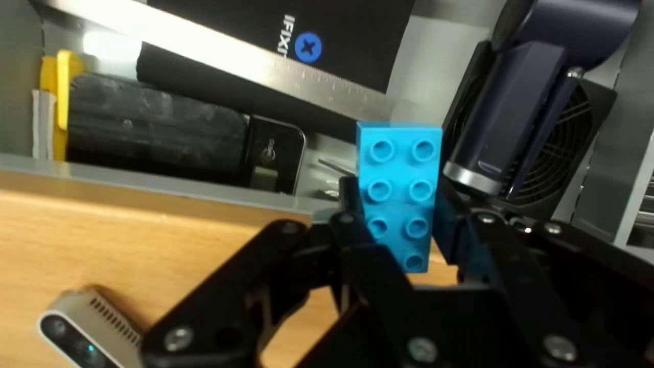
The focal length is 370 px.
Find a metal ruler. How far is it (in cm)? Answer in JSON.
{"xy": [125, 16], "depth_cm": 31.9}
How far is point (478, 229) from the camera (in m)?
0.119
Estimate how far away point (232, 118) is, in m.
0.333
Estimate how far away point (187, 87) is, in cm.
33.4
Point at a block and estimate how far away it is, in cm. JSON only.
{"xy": [398, 146], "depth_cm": 15.0}
